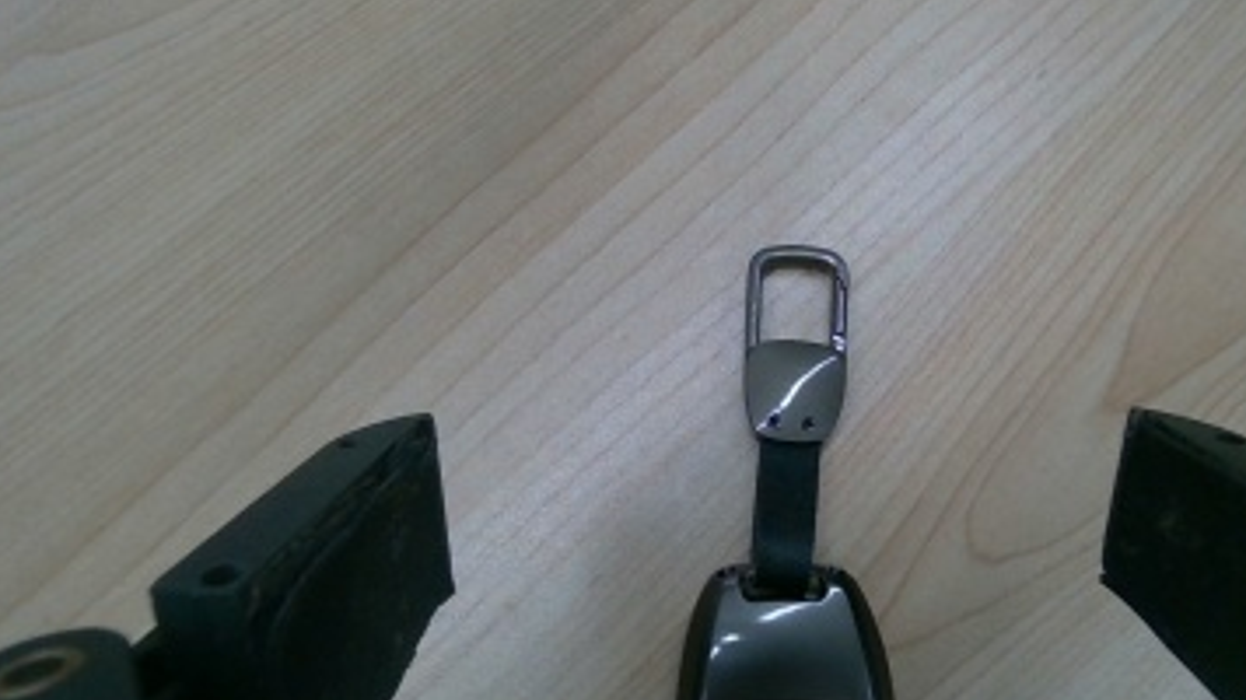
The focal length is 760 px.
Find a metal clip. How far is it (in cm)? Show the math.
Pixel: (792, 369)
Endpoints: (747, 343), (845, 343)
Apparent size = 845 - 747 = 98 px
True size ≈ 2.0 cm
Depth = focal length * true size / apparent size = 760 * 2.0 / 98 = 15.5 cm
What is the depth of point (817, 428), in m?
0.15
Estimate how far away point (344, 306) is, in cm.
16.8
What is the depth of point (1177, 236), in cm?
16.2
